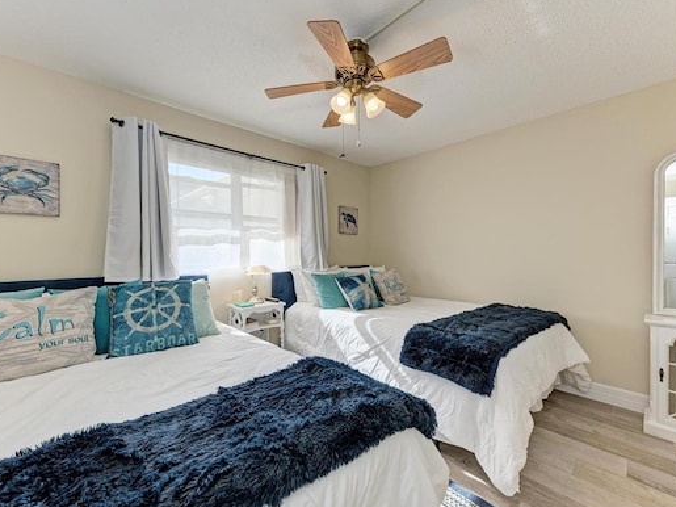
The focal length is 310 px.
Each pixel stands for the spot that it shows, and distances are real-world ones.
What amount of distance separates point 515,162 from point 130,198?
11.5 ft

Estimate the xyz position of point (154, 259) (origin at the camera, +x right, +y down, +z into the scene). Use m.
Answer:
(-1.44, 0.05, 2.30)

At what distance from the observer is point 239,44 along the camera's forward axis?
1.81 metres

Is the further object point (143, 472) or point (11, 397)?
point (11, 397)

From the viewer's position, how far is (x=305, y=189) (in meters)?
3.52

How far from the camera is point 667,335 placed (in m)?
2.33

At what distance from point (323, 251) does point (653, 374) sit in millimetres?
2867

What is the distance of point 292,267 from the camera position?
349 centimetres

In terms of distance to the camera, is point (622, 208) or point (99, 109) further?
point (622, 208)

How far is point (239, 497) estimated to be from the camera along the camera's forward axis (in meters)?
0.75

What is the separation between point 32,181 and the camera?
188 centimetres

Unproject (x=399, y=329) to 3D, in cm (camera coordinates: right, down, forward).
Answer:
(46, 57, 240)

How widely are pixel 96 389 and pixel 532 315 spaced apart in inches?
114

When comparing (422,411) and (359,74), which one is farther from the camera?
(359,74)

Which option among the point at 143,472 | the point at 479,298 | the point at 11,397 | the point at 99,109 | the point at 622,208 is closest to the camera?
the point at 143,472

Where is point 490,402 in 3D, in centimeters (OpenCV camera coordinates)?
(85, 84, 182)

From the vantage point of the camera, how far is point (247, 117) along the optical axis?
2.80 m

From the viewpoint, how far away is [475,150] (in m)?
3.48

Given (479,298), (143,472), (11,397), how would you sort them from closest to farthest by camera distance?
1. (143,472)
2. (11,397)
3. (479,298)

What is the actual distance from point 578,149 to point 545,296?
52.7 inches

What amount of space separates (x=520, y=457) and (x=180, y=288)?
2.20 metres

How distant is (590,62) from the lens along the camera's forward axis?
2.18 metres

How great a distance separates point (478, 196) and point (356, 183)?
158 centimetres
